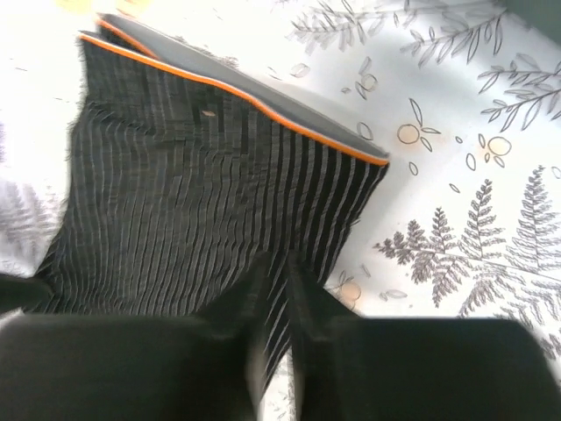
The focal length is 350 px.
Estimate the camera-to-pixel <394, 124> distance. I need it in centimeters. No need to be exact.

14 centimeters

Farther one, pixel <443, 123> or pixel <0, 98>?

pixel <0, 98>

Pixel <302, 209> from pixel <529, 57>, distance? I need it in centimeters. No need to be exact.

10 centimeters

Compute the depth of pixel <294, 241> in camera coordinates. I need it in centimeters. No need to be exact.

17 centimeters

